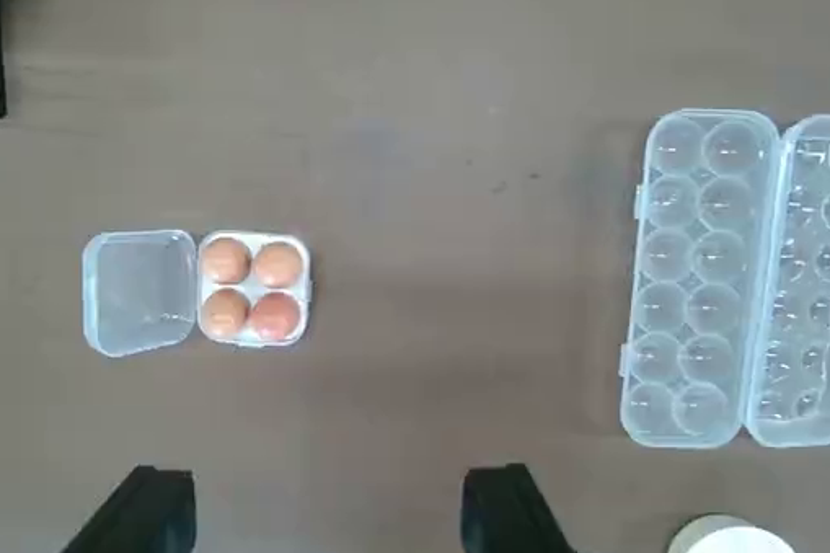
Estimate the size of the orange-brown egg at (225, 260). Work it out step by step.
Physical span ≈ 4.0 cm
Opposite edges: (201, 260), (248, 260)
Apparent span = 248 − 201 = 47 px
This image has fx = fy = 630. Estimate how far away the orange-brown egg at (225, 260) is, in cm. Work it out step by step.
Distance from the camera = focal length × physical span ÷ apparent span = 630 × 4.0 ÷ 47 = 53.6 cm
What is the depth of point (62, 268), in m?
0.61
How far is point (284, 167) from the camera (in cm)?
58.9
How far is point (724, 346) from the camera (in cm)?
57.8
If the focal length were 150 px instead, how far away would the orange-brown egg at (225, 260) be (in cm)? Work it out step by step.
Distance from the camera = focal length × physical span ÷ apparent span = 150 × 4.0 ÷ 47 = 12.8 cm
